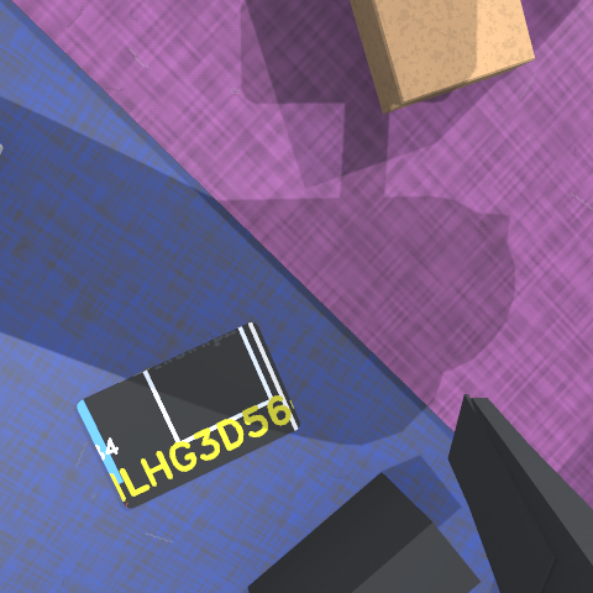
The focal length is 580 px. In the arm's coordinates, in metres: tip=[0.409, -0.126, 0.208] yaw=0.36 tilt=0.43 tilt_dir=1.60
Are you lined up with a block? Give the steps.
Block: at (371, 551)
Where the gripper would land: (155, 314)
Offset right in the image ≈ 0.084 m
Offset up in the image ≈ -0.092 m
Image right, in the arm's axes = (cos(yaw), sin(yaw)) = (cos(0.36), sin(0.36)) = (0.936, 0.352)
Image up, in the arm's axes = (-sin(yaw), cos(yaw)) = (-0.352, 0.936)
Move = offset right × image right + offset up × image up = 0.084 × (0.936, 0.352) + (-0.092) × (-0.352, 0.936) = (0.111, -0.057) m
Target = tip + move = (0.409, -0.126) + (0.111, -0.057) = (0.520, -0.183) m
Length of the move = √(0.111² + (-0.057)²) = 0.125 m
Lined up (within 0.02 m)? 0.125 ≥ 0.02, so no
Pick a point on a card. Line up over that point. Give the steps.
Card: at (189, 415)
Where the gripper would land: (155, 314)
Offset right in the image ≈ 0.014 m
Offset up in the image ≈ -0.045 m
Image right, in the arm's axes = (cos(yaw), sin(yaw)) = (cos(0.36), sin(0.36)) = (0.936, 0.352)
Image up, in the arm's axes = (-sin(yaw), cos(yaw)) = (-0.352, 0.936)
Move = offset right × image right + offset up × image up = 0.014 × (0.936, 0.352) + (-0.045) × (-0.352, 0.936) = (0.029, -0.037) m
Target = tip + move = (0.409, -0.126) + (0.029, -0.037) = (0.438, -0.163) m
Length of the move = √(0.029² + (-0.037)²) = 0.047 m
Lined up before moving (within 0.02 m)? 0.047 ≥ 0.02, so no
